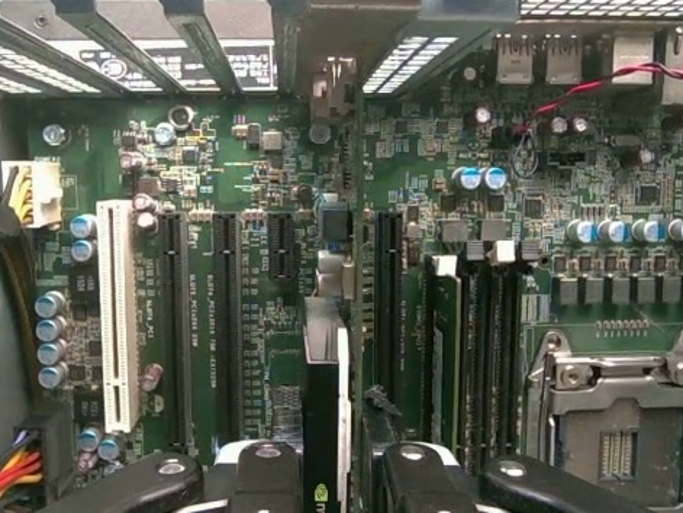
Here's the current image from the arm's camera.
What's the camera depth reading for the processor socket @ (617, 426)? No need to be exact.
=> ~0.24 meters.
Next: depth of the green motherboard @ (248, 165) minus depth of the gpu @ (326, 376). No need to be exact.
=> ~0.09 meters.
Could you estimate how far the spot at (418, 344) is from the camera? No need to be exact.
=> ~0.23 meters.
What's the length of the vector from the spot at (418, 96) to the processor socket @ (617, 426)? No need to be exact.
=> ~0.15 meters.
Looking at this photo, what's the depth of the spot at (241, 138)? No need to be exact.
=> ~0.21 meters.
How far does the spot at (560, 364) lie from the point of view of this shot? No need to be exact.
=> ~0.23 meters.
